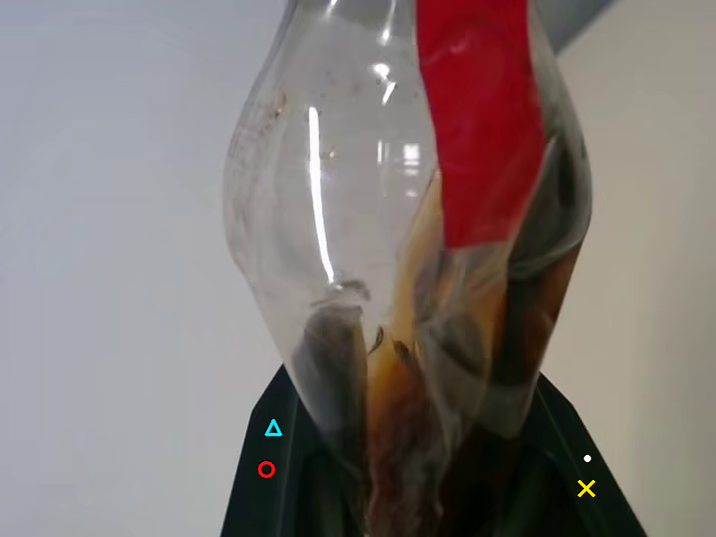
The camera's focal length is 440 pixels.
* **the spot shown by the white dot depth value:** 2.6 in
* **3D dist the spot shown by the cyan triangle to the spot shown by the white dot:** 1.9 in
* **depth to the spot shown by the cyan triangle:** 2.6 in
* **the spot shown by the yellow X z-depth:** 2.4 in
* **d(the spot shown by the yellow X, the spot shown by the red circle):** 1.8 in
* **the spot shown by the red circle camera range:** 2.4 in
